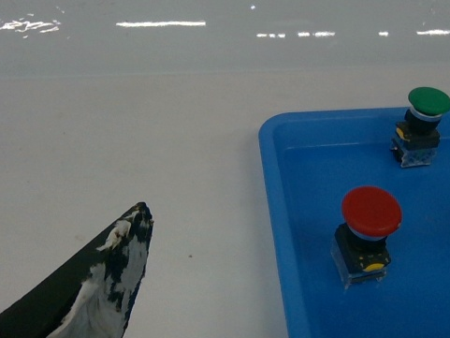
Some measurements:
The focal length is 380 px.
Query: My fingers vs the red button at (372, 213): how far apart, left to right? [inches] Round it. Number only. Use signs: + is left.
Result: -2
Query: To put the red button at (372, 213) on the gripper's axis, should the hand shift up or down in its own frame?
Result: down
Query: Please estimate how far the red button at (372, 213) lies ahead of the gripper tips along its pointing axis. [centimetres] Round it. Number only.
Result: 10
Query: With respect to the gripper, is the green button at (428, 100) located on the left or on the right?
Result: right
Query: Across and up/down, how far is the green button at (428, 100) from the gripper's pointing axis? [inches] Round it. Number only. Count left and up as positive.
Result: [-5, -3]
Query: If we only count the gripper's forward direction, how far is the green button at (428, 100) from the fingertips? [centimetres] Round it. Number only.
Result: 23
